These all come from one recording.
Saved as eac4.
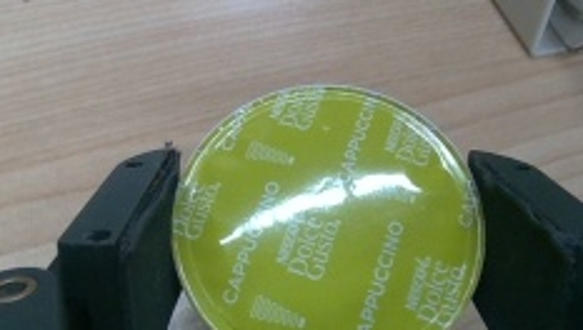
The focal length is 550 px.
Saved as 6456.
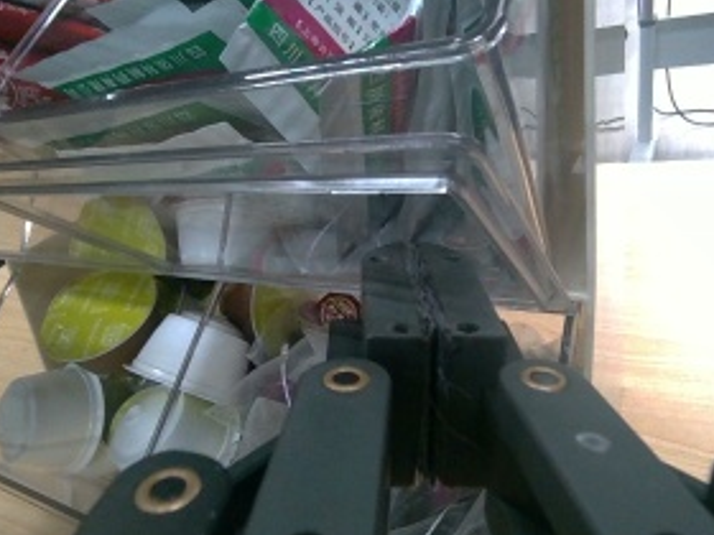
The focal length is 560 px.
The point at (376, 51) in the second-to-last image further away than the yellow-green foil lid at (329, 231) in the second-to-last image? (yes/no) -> Yes
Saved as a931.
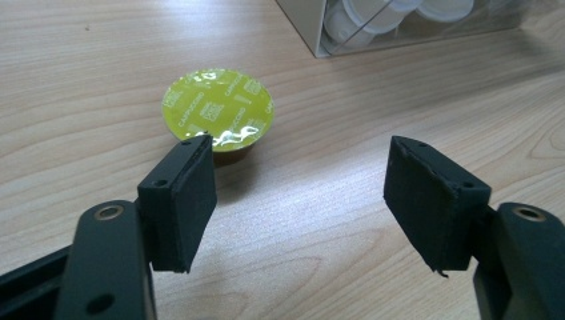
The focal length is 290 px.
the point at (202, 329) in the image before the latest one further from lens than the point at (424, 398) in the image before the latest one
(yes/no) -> Yes
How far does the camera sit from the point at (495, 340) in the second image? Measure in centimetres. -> The depth is 7.9cm.
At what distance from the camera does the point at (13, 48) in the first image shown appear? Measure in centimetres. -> Depth: 17.1cm.
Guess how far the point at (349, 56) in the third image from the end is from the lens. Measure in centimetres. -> 17.7cm, roughly.
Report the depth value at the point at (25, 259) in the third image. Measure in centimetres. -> Approximately 12.5cm.
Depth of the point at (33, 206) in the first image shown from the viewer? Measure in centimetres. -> Approximately 14.2cm.
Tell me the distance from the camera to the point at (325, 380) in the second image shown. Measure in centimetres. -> It's roughly 7.2cm from the lens.
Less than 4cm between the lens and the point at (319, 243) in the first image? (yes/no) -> No
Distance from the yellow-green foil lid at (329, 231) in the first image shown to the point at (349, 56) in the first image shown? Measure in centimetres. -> About 10.3cm, straight-line.
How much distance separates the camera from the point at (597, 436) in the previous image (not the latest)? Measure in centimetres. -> It's roughly 6.0cm from the lens.
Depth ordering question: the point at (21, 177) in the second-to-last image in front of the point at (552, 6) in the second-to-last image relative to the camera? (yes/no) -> No
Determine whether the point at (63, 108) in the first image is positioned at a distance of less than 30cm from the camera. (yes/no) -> Yes
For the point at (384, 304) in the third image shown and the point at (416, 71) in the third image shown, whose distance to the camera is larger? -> It's the point at (416, 71) in the third image shown.
